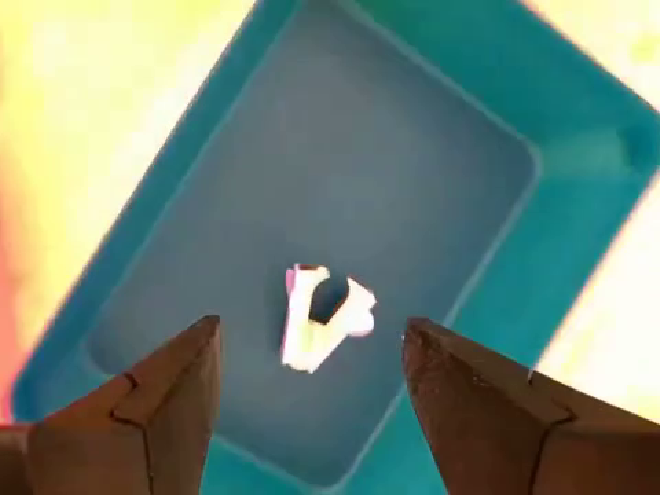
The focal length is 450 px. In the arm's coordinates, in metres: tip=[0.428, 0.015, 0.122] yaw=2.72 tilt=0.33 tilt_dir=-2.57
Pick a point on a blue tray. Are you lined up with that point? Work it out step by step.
Blue tray: at (594, 179)
Going straight down, the gripper lands at: (245, 272)
Gap right in the image ≈ 0.174 m
Gap up in the image ≈ 0.047 m
Image right, in the arm's axes = (cos(yaw), sin(yaw)) = (cos(2.72), sin(2.72)) = (-0.912, 0.409)
Image up, in the arm's axes = (-sin(yaw), cos(yaw)) = (-0.409, -0.912)
Move = gap right × image right + gap up × image up = 0.174 × (-0.912, 0.409) + 0.047 × (-0.409, -0.912) = (-0.178, 0.028) m
Goal = tip + move = (0.428, 0.015) + (-0.178, 0.028) = (0.250, 0.043) m
Length of the move = √((-0.178)² + 0.028²) = 0.180 m
Lined up (within 0.02 m)? 0.180 ≥ 0.02, so no
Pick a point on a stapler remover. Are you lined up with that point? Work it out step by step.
Stapler remover: at (308, 338)
Going straight down, the gripper lands at: (245, 272)
Gap right in the image ≈ 0.032 m
Gap up in the image ≈ -0.034 m
Image right, in the arm's axes = (cos(yaw), sin(yaw)) = (cos(2.72), sin(2.72)) = (-0.912, 0.409)
Image up, in the arm's axes = (-sin(yaw), cos(yaw)) = (-0.409, -0.912)
Move = gap right × image right + gap up × image up = 0.032 × (-0.912, 0.409) + (-0.034) × (-0.409, -0.912) = (-0.015, 0.044) m
Goal = tip + move = (0.428, 0.015) + (-0.015, 0.044) = (0.413, 0.059) m
Length of the move = √((-0.015)² + 0.044²) = 0.046 m
Lined up (within 0.02 m)? 0.046 ≥ 0.02, so no
